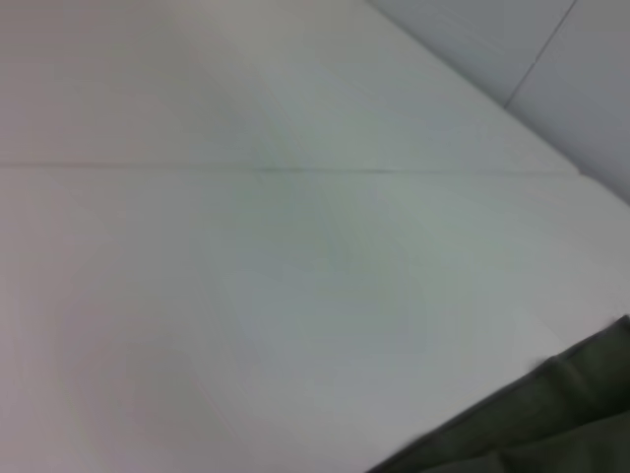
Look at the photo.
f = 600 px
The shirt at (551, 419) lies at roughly 15.1 inches from the camera.
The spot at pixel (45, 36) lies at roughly 20.2 inches from the camera.
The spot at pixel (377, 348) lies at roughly 14.6 inches from the camera.
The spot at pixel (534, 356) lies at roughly 17.3 inches from the camera.
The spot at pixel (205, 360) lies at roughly 12.1 inches from the camera.
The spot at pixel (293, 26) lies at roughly 33.8 inches from the camera.
